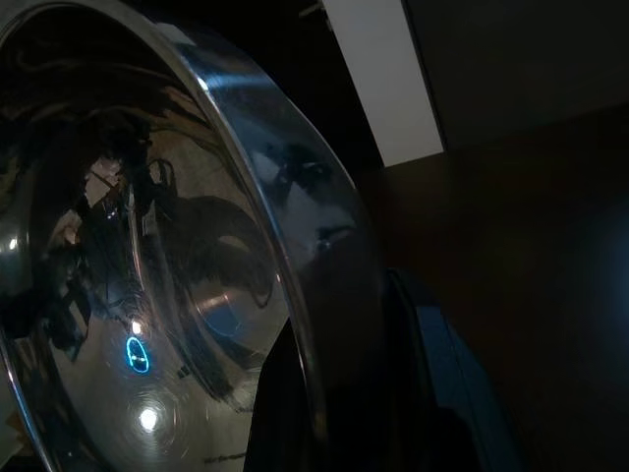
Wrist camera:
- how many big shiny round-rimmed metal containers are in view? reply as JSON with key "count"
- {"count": 1}
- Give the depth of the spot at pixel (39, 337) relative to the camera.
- 6.9 inches.
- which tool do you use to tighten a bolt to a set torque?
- A torque wrench
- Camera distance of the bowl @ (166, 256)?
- 6.2 inches.
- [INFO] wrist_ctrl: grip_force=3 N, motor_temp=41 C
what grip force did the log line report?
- 3 N
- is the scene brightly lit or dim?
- Dim, mostly dark
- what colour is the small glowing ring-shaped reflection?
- Bright blue
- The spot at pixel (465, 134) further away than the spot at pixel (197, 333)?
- Yes.
